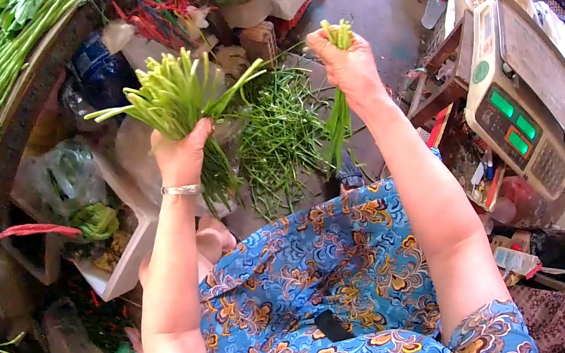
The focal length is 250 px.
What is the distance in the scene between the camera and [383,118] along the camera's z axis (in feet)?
0.886

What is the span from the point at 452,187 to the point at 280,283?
357mm

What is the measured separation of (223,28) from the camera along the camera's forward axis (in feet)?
2.126

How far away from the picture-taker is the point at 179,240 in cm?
28.5

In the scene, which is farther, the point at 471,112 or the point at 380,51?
the point at 380,51

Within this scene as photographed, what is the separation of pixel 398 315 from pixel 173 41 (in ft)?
2.199

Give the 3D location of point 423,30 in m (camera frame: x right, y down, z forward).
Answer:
(0.700, -0.706, 0.918)

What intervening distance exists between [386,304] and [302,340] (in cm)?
14.4

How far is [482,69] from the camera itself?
28.9 centimetres

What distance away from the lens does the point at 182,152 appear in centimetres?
28.3

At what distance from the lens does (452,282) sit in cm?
21.6

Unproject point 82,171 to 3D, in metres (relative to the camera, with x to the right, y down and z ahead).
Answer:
(-0.576, -0.017, 0.550)

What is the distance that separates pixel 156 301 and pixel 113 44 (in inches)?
16.45

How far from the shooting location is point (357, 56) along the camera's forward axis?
0.266m

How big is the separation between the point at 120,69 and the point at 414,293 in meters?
0.904

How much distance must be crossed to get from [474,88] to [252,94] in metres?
0.636

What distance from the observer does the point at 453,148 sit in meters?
0.541

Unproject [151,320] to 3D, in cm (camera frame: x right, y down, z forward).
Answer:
(-16.7, 18.7, 25.1)

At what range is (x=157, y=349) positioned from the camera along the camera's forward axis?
0.724 feet
